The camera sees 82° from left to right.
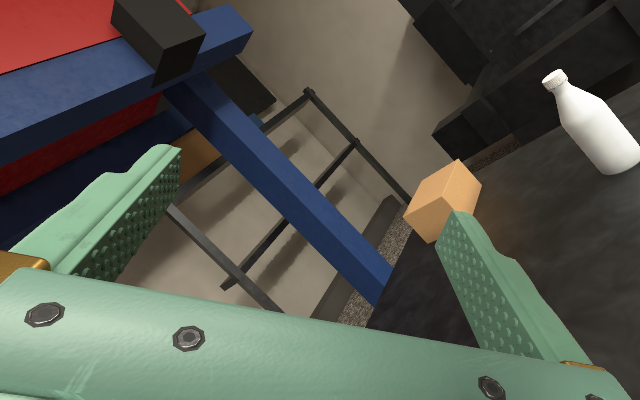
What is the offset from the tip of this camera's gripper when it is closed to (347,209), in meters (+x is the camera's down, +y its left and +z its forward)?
(0.110, -0.321, 4.138)

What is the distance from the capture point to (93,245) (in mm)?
86

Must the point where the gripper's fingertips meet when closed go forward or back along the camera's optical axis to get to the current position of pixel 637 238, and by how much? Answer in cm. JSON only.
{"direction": "forward", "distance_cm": 34.2}

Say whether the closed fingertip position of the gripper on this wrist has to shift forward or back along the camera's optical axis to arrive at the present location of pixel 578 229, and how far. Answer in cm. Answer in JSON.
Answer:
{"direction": "forward", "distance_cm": 43.9}

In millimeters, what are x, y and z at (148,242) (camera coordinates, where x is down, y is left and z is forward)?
(334, 1347, 2895)

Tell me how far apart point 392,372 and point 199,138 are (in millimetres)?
2883

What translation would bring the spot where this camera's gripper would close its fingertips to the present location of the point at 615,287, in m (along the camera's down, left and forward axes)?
(0.110, -0.372, 0.311)

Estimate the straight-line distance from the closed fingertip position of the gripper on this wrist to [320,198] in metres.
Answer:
2.282

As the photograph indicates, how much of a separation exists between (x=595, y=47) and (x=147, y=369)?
5.621 feet

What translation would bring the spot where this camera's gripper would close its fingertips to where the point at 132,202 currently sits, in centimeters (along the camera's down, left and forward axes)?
(0.0, 5.2, -4.9)

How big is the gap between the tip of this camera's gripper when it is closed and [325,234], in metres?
2.259

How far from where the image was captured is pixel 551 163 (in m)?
0.812

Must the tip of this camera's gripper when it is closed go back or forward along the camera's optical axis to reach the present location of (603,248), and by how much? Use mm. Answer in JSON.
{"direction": "forward", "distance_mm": 372}

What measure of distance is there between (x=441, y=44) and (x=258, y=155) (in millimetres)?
1247

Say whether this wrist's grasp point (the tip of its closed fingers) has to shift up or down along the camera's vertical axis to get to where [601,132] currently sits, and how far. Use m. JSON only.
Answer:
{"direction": "up", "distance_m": 0.110}

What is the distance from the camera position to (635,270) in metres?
0.461

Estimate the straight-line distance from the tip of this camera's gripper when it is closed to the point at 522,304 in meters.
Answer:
0.081

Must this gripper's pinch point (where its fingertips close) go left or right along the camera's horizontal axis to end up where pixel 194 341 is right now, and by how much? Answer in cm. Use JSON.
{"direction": "left", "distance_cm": 1.8}

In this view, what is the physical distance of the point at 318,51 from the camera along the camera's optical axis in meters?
3.825

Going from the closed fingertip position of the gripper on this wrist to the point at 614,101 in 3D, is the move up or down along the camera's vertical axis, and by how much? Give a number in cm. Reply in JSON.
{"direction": "up", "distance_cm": 21.8}
